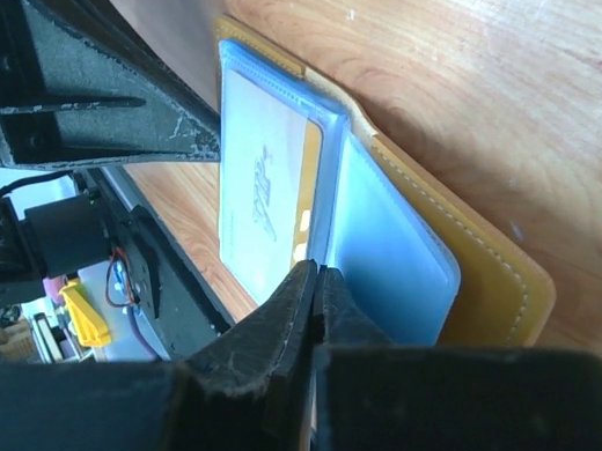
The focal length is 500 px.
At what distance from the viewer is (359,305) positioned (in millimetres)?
144

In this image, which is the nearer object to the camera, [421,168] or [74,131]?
[421,168]

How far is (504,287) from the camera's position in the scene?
0.339ft

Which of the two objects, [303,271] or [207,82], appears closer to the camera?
[303,271]

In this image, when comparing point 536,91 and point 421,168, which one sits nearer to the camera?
point 536,91

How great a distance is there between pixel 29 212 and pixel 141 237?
0.100 meters

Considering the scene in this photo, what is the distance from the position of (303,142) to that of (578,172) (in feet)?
0.252

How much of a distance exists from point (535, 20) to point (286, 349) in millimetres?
75

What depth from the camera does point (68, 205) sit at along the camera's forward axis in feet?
1.402

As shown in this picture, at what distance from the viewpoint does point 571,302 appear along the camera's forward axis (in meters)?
0.101

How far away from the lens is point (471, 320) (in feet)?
0.371

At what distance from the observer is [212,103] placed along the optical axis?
0.724ft

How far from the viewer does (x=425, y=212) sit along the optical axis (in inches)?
4.63

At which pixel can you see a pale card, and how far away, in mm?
(261, 186), 174 mm

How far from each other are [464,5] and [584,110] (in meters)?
0.034

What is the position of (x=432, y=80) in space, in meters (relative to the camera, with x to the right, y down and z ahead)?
(0.031, -0.034, 0.113)

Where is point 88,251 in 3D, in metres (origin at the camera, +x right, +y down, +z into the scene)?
(-0.175, 0.021, 0.426)

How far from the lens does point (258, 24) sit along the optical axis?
0.169 metres
